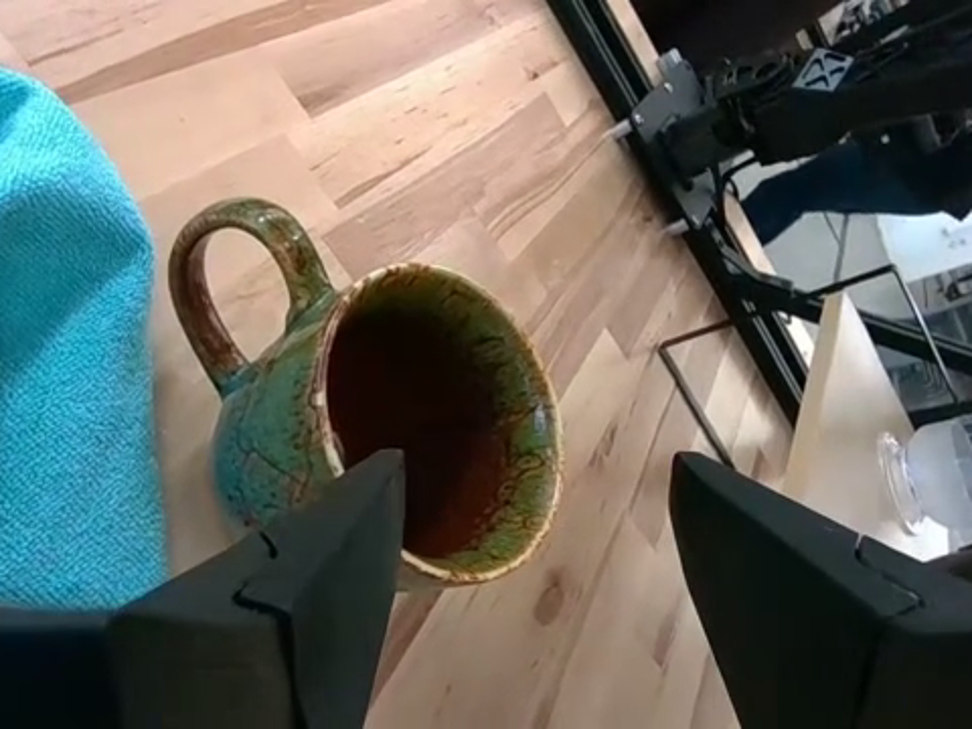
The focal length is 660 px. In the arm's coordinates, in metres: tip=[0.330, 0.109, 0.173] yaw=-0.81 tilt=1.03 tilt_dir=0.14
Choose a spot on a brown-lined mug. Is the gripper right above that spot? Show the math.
Brown-lined mug: pixel (397, 367)
Spot straight below the gripper: (150, 582)
Error right in the image ≈ 0.055 m
Error up in the image ≈ 0.081 m
Image right, in the arm's axes = (cos(yaw), sin(yaw)) = (cos(-0.81), sin(-0.81)) = (0.689, -0.724)
Image up, in the arm's axes = (-sin(yaw), cos(yaw)) = (0.724, 0.689)
Move = error right × image right + error up × image up = 0.055 × (0.689, -0.724) + 0.081 × (0.724, 0.689) = (0.097, 0.016) m
Target = tip + move = (0.330, 0.109) + (0.097, 0.016) = (0.427, 0.125) m
Distance to move = √(0.097² + 0.016²) = 0.098 m
Lined up (within 0.02 m)? 0.098 ≥ 0.02, so no
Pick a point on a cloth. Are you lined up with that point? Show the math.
Cloth: pixel (3, 503)
Spot straight below the gripper: (150, 582)
Error right in the image ≈ -0.053 m
Error up in the image ≈ 0.016 m
Image right, in the arm's axes = (cos(yaw), sin(yaw)) = (cos(-0.81), sin(-0.81)) = (0.689, -0.724)
Image up, in the arm's axes = (-sin(yaw), cos(yaw)) = (0.724, 0.689)
Move = error right × image right + error up × image up = -0.053 × (0.689, -0.724) + 0.016 × (0.724, 0.689) = (-0.025, 0.049) m
Target = tip + move = (0.330, 0.109) + (-0.025, 0.049) = (0.305, 0.158) m
Distance to move = √((-0.025)² + 0.049²) = 0.055 m
Lined up (within 0.02 m)? 0.055 ≥ 0.02, so no
